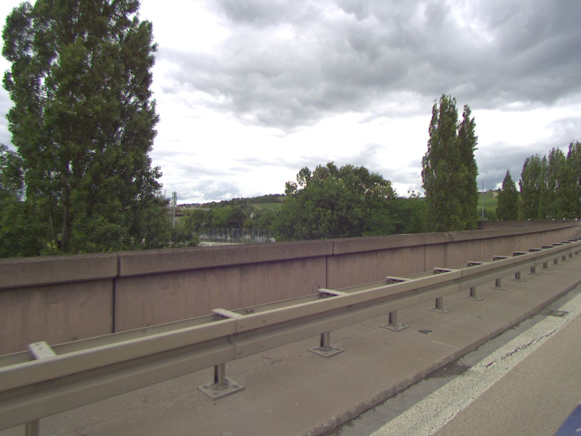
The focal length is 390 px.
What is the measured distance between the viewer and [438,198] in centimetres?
4261

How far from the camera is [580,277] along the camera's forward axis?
925cm

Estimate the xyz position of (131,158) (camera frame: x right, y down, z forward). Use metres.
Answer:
(-5.56, -2.01, 13.59)

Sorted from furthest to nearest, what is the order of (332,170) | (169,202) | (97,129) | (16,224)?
(332,170)
(169,202)
(97,129)
(16,224)

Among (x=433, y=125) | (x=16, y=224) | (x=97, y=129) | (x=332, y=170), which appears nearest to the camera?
(x=16, y=224)

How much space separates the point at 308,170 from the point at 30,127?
143 ft

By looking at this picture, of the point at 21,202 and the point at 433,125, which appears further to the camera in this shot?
the point at 433,125

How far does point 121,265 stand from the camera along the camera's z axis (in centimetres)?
1391

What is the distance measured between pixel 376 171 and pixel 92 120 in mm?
46667

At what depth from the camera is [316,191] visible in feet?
147

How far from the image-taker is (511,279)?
8.67 meters

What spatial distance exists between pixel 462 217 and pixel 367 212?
9848 mm

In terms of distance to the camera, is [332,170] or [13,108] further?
[332,170]

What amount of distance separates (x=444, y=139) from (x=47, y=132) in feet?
130

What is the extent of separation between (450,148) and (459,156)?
189 cm

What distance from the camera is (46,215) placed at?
1341 centimetres

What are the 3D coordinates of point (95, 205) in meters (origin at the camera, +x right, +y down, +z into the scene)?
(-6.58, -0.41, 13.10)

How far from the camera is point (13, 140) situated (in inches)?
514

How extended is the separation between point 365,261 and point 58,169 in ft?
37.3

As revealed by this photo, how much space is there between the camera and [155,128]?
15109mm

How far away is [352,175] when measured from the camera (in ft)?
158

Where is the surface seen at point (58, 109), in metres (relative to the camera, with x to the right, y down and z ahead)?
(-7.34, -3.32, 12.17)

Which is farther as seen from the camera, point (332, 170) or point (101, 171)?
point (332, 170)
